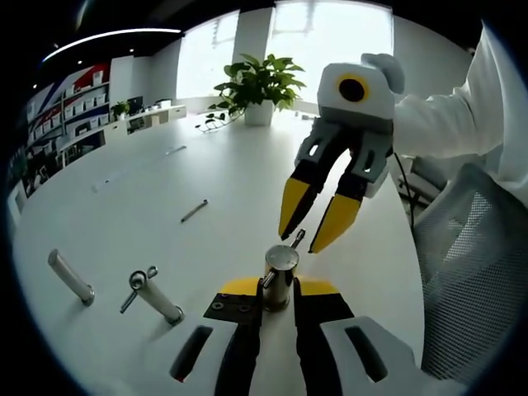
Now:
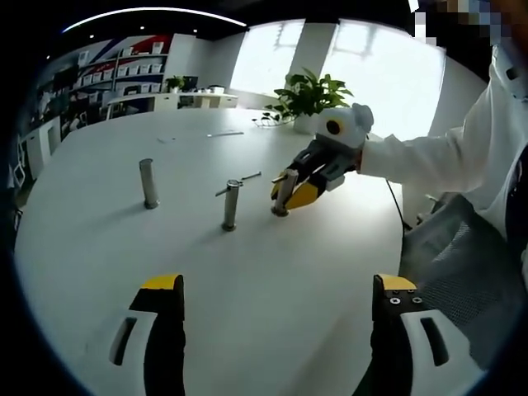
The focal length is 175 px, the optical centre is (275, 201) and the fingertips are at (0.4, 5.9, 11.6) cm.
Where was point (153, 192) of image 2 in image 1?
[79, 287]
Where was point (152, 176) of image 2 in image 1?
[67, 270]
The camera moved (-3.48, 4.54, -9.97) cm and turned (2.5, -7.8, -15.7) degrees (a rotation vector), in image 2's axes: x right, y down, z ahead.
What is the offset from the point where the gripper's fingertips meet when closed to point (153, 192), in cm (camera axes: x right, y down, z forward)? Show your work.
In image 1: (79, 287)
Lens distortion: too large to triangulate
Estimated depth ≈ 19.0 cm
Right of the camera ≈ -16.1 cm
Down from the camera ≈ -1.2 cm
Offset = (right, down, depth) - fingertips = (-16.1, -1.2, 19.0) - (0.4, 5.9, 11.6) = (-16.5, -7.1, 7.4) cm
Between the fingers? no
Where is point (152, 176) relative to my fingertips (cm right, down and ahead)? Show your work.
In image 1: (67, 270)
Lens distortion: too large to triangulate
Estimated depth ≈ 18.1 cm
Right of the camera ≈ -15.6 cm
Down from the camera ≈ -3.3 cm
Offset = (right, down, depth) - fingertips = (-15.6, -3.3, 18.1) - (0.4, 5.9, 11.6) = (-16.0, -9.2, 6.5) cm
Between the fingers? no
